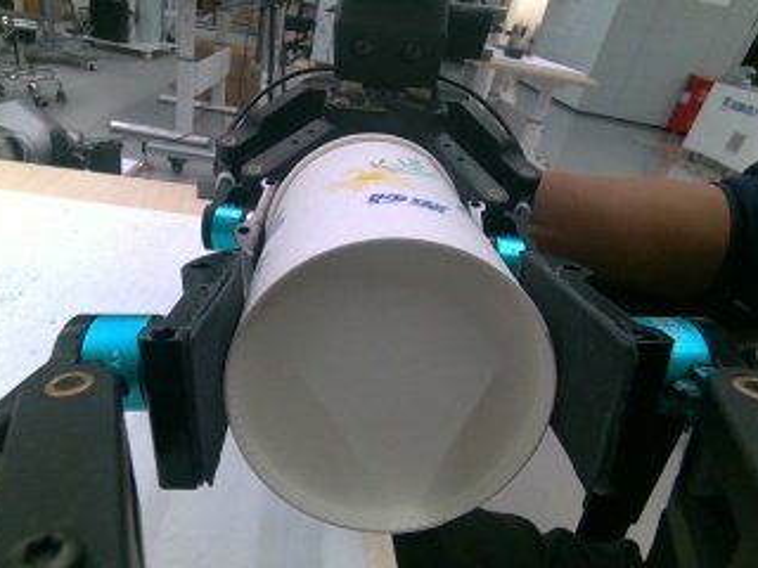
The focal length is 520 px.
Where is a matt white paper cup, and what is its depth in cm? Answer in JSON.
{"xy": [392, 360], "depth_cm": 8.2}
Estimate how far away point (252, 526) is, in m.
0.21
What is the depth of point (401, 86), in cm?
20.4
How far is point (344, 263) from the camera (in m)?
0.08
